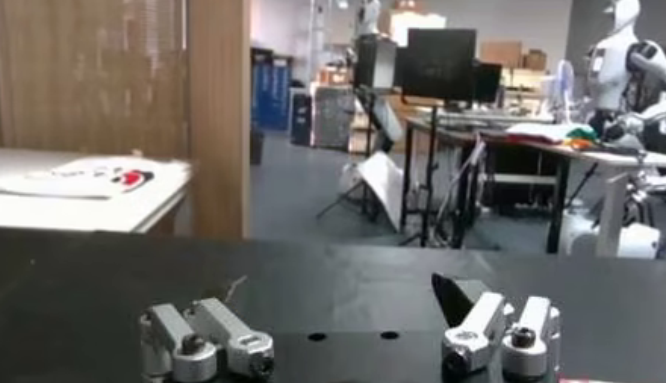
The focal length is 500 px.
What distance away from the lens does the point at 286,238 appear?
317.7cm

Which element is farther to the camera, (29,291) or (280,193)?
(280,193)

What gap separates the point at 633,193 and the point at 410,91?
105.4 centimetres

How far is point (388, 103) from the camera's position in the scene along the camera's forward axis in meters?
4.141

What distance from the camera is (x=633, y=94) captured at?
110.62 inches

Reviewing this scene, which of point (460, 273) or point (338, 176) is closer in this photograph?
point (460, 273)

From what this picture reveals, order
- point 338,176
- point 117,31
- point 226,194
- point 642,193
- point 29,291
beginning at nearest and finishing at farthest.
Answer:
point 29,291
point 226,194
point 117,31
point 642,193
point 338,176

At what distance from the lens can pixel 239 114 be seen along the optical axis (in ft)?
3.498

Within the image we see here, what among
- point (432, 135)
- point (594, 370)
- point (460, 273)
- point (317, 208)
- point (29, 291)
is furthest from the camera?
point (317, 208)

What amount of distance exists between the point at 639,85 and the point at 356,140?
409.1 cm

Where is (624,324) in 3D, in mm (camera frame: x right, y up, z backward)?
(292, -133, -507)

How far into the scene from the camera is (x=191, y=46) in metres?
1.398

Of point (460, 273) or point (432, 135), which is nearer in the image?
point (460, 273)

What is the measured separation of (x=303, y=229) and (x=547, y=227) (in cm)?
182.8

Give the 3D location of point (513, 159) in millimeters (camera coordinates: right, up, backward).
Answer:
(1534, 273, -4238)

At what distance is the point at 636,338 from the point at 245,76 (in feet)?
2.699

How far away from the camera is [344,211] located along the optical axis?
153.43 inches

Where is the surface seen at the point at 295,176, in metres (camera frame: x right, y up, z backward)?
(-0.380, 0.157, -5.053)

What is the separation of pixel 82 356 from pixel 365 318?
246mm

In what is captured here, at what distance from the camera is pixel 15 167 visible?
1015 millimetres

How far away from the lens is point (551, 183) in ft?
13.500

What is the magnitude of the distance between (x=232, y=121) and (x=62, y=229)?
0.511 meters

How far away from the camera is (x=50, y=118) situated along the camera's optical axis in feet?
4.459
